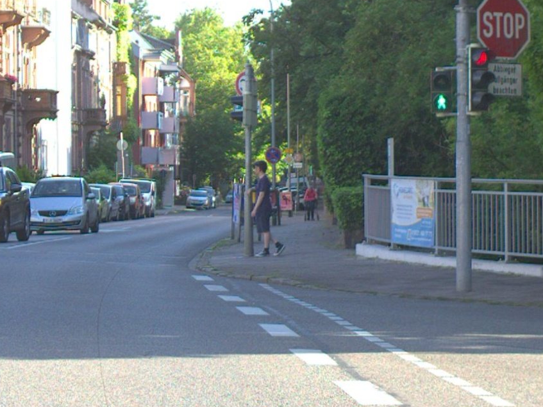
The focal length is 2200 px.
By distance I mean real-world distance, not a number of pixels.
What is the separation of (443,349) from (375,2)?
37640 mm

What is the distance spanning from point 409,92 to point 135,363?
1142 inches

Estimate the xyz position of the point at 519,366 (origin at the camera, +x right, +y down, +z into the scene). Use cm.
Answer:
(179, 117, 1606)

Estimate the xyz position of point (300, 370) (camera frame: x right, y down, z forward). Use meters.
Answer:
(0.20, 1.14, 15.09)

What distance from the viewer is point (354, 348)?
56.8ft

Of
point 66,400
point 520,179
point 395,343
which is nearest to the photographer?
point 66,400

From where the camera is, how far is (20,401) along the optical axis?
12814 millimetres

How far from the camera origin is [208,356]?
16.3m

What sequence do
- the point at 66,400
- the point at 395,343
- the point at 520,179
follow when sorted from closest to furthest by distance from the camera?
the point at 66,400 < the point at 395,343 < the point at 520,179

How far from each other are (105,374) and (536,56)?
48.0 feet

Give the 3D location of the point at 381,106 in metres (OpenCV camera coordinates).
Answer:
(2.20, -1.93, 43.99)

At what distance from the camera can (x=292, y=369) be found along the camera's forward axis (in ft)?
50.2

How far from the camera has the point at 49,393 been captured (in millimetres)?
13332

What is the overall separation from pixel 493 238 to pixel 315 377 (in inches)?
789

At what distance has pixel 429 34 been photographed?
44.0 metres

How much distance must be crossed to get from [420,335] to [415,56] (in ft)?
84.4

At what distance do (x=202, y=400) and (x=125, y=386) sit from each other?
0.93 metres

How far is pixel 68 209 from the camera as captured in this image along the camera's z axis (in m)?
59.1

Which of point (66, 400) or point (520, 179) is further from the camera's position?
point (520, 179)

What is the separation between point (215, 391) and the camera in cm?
1346

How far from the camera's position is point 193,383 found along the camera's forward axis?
14092 mm

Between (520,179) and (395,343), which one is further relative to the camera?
(520,179)
